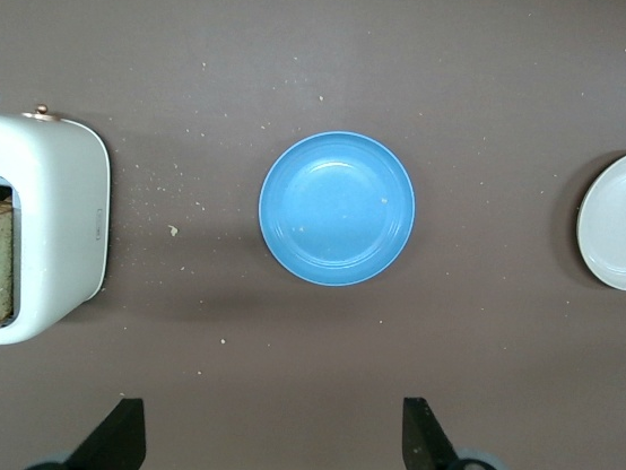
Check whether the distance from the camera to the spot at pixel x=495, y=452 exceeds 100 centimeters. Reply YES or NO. NO
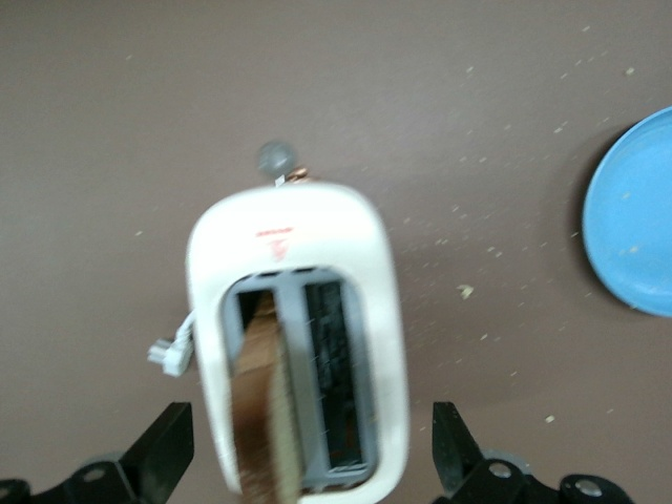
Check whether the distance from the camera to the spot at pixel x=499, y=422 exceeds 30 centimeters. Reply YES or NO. YES
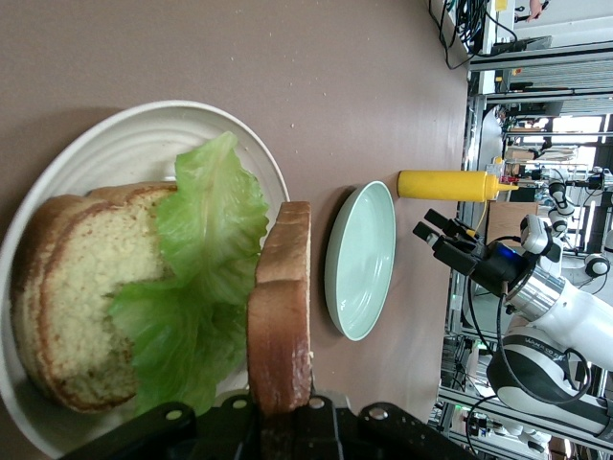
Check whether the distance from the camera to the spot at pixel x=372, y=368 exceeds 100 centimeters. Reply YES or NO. NO
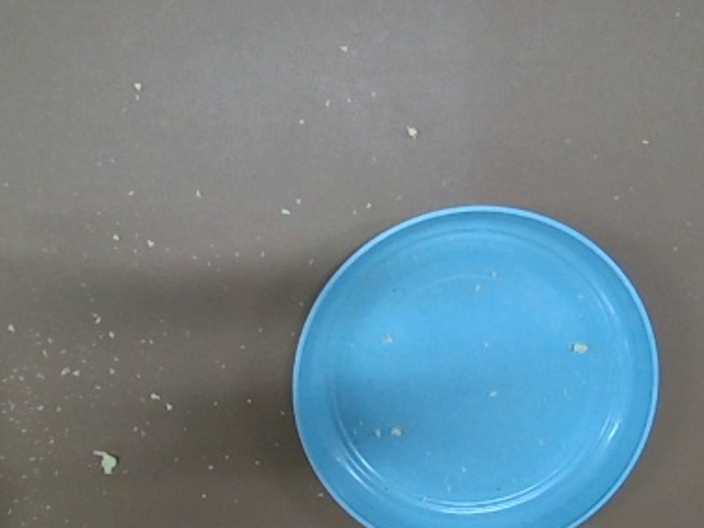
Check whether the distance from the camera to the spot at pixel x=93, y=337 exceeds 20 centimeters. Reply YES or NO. YES
